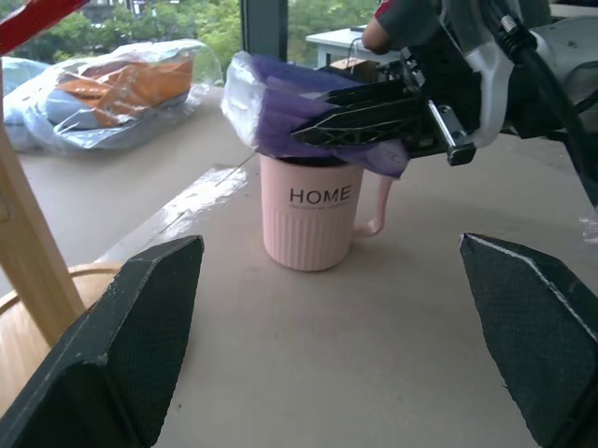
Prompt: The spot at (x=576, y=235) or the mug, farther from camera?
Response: The spot at (x=576, y=235).

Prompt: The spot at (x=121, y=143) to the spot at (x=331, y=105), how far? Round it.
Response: Approx. 0.34 m.

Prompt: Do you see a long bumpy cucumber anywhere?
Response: No.

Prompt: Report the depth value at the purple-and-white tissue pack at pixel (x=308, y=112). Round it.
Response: Approx. 0.20 m.

